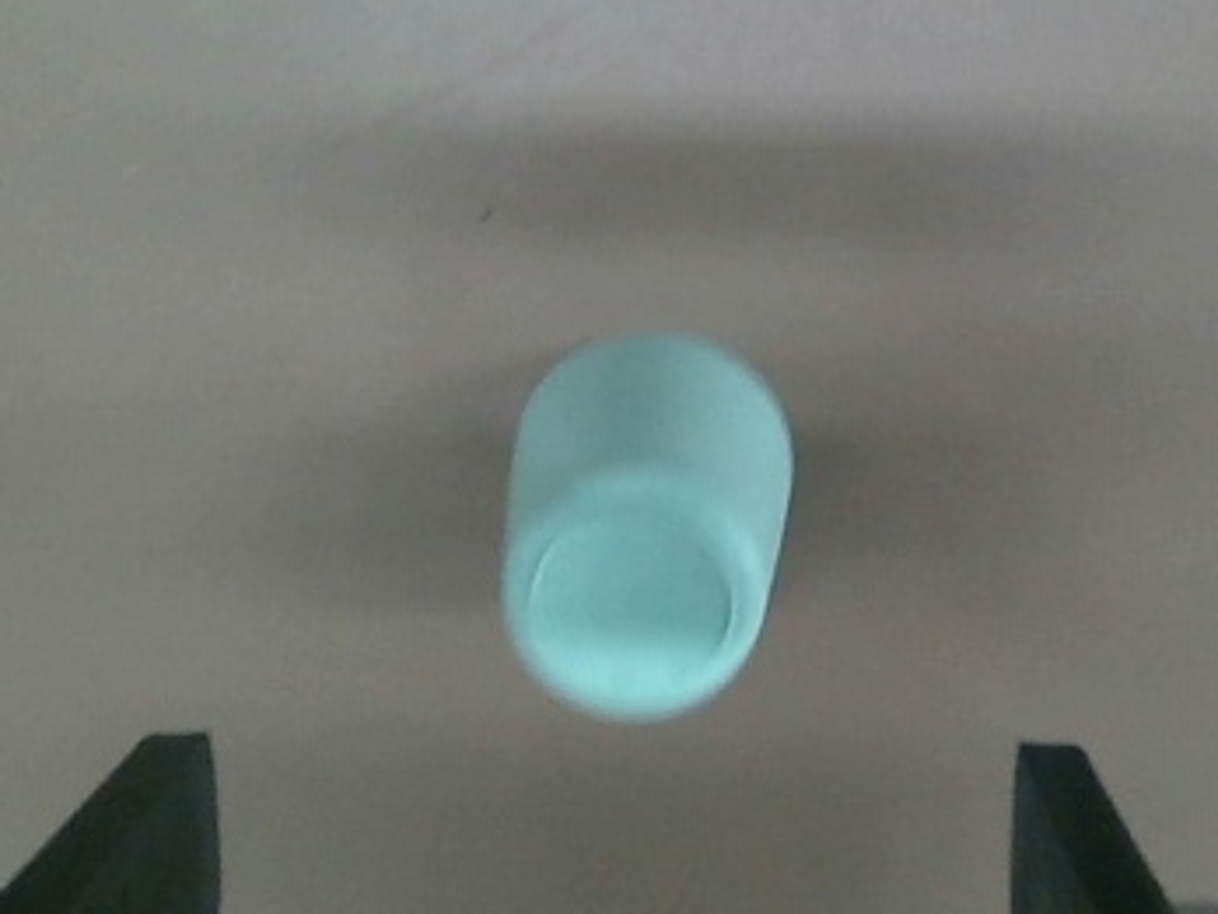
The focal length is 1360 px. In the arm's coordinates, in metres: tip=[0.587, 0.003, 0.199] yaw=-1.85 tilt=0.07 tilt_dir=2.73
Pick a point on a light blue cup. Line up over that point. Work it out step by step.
Light blue cup: pixel (652, 471)
Where the gripper would land: (672, 411)
Offset right in the image ≈ -0.003 m
Offset up in the image ≈ -0.005 m
Image right, in the arm's axes = (cos(yaw), sin(yaw)) = (cos(-1.85), sin(-1.85)) = (-0.276, -0.961)
Image up, in the arm's axes = (-sin(yaw), cos(yaw)) = (0.961, -0.276)
Move = offset right * image right + offset up * image up = -0.003 * (-0.276, -0.961) + (-0.005) * (0.961, -0.276) = (-0.004, 0.004) m
Goal = tip + move = (0.587, 0.003) + (-0.004, 0.004) = (0.583, 0.007) m
Length of the move = sqrt((-0.004)^2 + 0.004^2) = 0.006 m
Lined up before moving (within 0.02 m)? 0.006 < 0.02, so yes
